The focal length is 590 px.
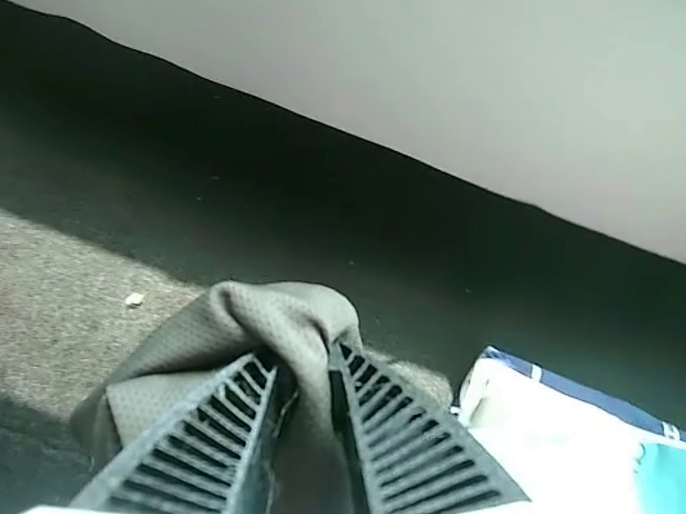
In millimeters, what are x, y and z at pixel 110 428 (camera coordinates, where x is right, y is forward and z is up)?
(-50, 127, -37)

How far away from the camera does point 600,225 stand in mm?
508

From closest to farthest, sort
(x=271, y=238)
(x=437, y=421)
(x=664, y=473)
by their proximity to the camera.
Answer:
(x=437, y=421) → (x=664, y=473) → (x=271, y=238)

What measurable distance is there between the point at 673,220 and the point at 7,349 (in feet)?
1.639

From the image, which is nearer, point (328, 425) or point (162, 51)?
point (328, 425)

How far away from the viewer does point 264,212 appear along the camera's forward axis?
457 mm

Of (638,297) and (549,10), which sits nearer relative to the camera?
(549,10)

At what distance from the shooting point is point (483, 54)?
40.4 cm

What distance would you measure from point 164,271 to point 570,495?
11.48 inches

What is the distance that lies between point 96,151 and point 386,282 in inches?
9.76

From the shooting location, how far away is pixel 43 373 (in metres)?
0.367

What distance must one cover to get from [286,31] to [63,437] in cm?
31.3

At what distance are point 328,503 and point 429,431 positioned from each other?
0.122 feet

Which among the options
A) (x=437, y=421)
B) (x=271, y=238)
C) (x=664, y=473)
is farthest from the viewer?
(x=271, y=238)

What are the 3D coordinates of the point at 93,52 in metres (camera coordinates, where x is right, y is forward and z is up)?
(-0.216, 0.506, 0.177)

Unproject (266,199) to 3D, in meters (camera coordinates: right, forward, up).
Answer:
(-0.060, 0.464, 0.046)

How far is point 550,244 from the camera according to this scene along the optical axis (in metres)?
0.498

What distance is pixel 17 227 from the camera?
16.23 inches

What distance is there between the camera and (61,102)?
47.3 cm

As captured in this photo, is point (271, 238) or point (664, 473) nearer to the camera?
point (664, 473)

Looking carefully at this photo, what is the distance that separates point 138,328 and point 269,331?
296 mm

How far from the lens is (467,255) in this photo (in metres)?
0.474

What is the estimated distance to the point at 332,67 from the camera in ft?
1.471
